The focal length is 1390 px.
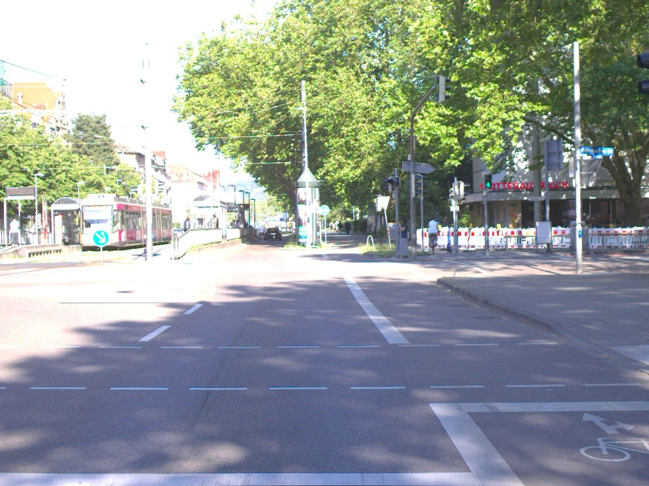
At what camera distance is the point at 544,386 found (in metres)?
12.7

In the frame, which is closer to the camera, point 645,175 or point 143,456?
point 143,456

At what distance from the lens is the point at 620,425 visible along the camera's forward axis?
10.4 meters

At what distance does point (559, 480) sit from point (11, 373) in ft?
23.3

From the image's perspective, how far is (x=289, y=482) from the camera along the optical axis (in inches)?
322

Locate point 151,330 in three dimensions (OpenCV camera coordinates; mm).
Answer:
(-2451, 1225, 19648)

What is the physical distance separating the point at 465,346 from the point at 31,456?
8.39 metres

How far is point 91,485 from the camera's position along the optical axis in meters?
8.06

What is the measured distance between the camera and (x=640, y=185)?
74734 millimetres

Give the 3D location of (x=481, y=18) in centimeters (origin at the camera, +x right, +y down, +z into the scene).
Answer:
(390, -553, 3448)

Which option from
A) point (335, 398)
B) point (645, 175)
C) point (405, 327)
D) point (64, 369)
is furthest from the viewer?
point (645, 175)

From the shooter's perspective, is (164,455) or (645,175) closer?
(164,455)

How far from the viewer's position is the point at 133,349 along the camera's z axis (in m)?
16.4

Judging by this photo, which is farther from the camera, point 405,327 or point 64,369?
point 405,327

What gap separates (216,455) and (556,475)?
2244 mm

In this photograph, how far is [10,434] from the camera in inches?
392

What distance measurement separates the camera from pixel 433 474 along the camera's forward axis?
853 centimetres

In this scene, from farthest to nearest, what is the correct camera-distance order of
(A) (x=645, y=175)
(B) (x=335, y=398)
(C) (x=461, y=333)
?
(A) (x=645, y=175), (C) (x=461, y=333), (B) (x=335, y=398)

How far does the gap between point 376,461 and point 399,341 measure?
349 inches

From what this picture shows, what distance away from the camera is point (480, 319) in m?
22.2

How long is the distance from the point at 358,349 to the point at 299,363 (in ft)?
5.53

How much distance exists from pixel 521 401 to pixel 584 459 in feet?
8.94

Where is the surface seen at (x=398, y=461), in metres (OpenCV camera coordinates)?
(0.48, 1.40, 8.96)
